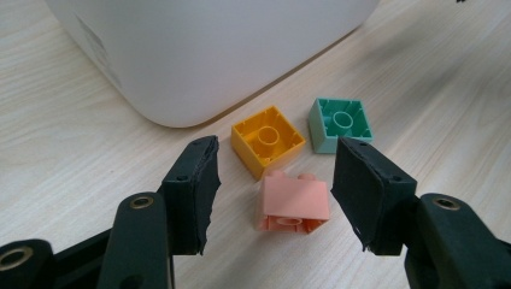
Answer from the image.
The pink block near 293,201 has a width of 3.3 cm.
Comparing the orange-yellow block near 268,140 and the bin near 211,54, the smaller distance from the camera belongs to the bin.
